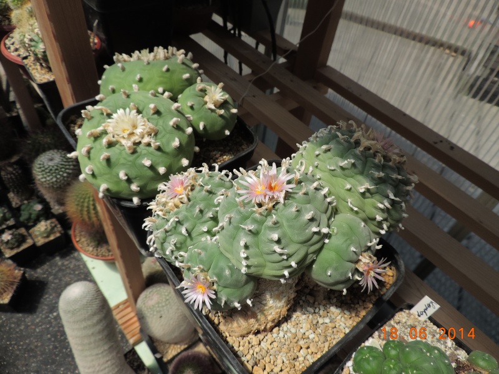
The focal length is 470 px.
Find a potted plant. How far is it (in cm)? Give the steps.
Position in the image: (86, 222)
Endpoints: (73, 181), (98, 258)
Size in the image = sqrt((98 - 73)**2 + (258 - 181)**2) = 81 px
Actual size ~ 14.3 cm
Distance from the camera = focal length * actual size / size in the image = 470 * 14.3 / 81 = 83.0 cm
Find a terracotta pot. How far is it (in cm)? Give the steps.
Position in the image: (84, 252)
Endpoints: (71, 235), (113, 262)
Size in the image = sqrt((113 - 71)**2 + (262 - 235)**2) = 50 px
Actual size ~ 9.1 cm
Distance from the camera = focal length * actual size / size in the image = 470 * 9.1 / 50 = 85.5 cm
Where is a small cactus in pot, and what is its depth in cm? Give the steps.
Position in the image: (133, 144)
Endpoints: (80, 167), (188, 121)
Size in the image = sqrt((188 - 80)**2 + (167 - 121)**2) = 117 px
Actual size ~ 9.8 cm
Distance from the camera = focal length * actual size / size in the image = 470 * 9.8 / 117 = 39.4 cm
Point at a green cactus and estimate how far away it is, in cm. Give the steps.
Position in the image: (359, 174)
Endpoints: (313, 135), (404, 212)
Size in the image = sqrt((404 - 313)**2 + (212 - 135)**2) = 119 px
Actual size ~ 9.0 cm
Distance from the camera = focal length * actual size / size in the image = 470 * 9.0 / 119 = 35.5 cm
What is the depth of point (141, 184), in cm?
40.2
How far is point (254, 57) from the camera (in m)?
0.64
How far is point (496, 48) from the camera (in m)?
0.52
